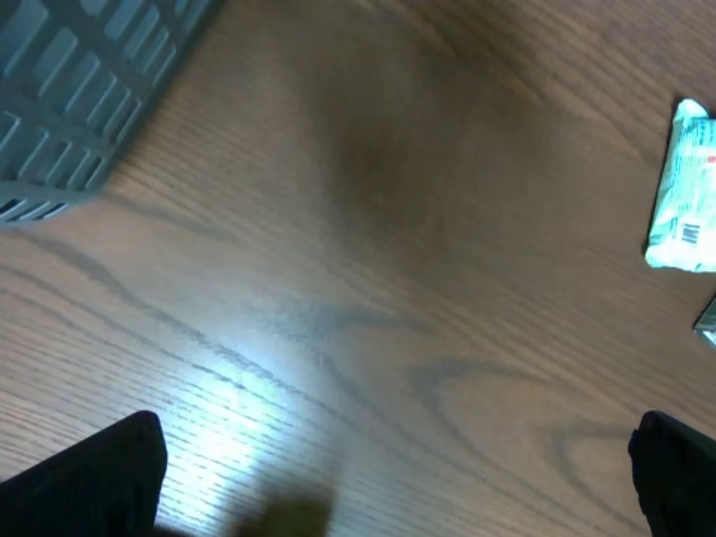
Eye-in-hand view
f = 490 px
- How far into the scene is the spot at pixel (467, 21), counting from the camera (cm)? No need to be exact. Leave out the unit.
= 34
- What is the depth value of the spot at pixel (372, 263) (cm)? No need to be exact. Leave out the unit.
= 34
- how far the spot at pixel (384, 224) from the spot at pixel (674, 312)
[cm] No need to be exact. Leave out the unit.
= 24
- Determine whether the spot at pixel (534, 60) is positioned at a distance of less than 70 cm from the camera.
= yes
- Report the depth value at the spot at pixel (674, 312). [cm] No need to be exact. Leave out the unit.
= 35
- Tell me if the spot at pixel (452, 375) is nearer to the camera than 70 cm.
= yes
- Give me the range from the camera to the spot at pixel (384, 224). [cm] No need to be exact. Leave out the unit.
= 34
